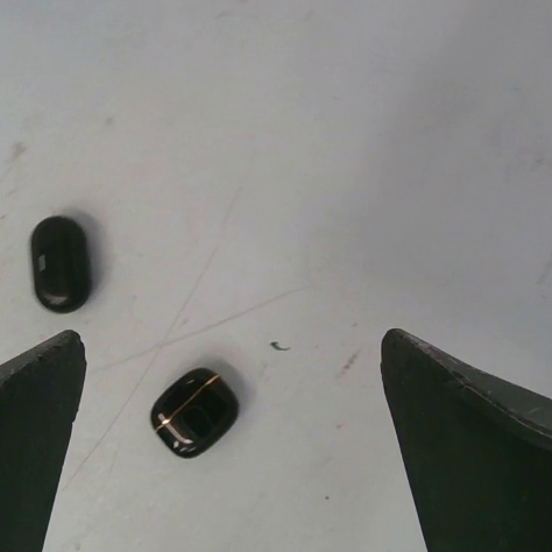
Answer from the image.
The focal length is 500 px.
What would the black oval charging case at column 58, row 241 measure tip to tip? Around 2.6 inches.
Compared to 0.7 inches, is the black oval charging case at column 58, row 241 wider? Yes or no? Yes.
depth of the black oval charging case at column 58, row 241 Around 13.2 inches.
